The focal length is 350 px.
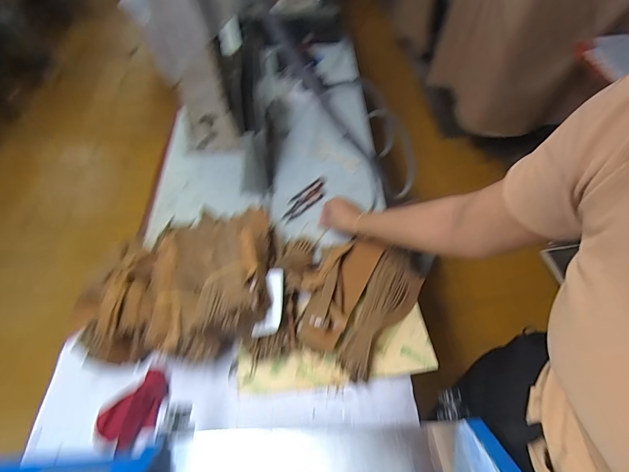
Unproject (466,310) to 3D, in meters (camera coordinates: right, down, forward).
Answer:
(0.620, 0.301, 1.439)

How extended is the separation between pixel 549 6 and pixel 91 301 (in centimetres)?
203.5

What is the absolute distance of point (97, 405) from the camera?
1.778 ft

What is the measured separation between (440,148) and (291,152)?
1.480 metres

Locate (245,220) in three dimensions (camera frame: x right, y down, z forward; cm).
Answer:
(-12.2, -2.7, 63.1)

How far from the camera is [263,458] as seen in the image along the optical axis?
386mm

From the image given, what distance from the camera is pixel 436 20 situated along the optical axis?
7.072 feet

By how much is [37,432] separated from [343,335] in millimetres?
464

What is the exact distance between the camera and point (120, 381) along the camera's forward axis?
56.2 centimetres

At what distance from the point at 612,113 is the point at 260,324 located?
46.8 cm

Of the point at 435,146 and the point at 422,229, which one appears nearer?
the point at 422,229

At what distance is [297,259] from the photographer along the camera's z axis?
0.648 m

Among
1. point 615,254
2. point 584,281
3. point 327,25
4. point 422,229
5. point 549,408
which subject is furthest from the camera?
point 327,25

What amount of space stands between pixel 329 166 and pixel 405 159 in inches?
49.01

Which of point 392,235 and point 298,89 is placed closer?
point 392,235

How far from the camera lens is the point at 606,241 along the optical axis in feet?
0.765

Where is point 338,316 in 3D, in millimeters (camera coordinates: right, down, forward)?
(38, 125, 554)

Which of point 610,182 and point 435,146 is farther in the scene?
point 435,146

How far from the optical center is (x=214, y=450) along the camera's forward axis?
0.392 m

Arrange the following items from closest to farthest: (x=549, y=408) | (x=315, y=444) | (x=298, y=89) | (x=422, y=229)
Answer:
(x=549, y=408), (x=315, y=444), (x=422, y=229), (x=298, y=89)

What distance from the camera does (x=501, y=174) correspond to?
6.897ft

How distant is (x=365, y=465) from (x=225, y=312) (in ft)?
0.848

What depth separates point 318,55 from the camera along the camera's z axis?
3.668ft
